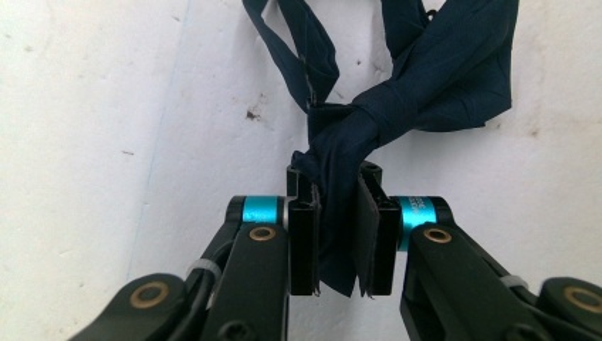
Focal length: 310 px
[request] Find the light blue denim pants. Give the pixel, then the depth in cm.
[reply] I can't find the light blue denim pants in this picture.
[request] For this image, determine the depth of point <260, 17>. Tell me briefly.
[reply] 12.6 cm, roughly.
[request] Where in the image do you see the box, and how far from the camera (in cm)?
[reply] I can't tell, because I don't see any box.
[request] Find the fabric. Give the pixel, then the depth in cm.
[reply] <341, 213>, 8.7 cm
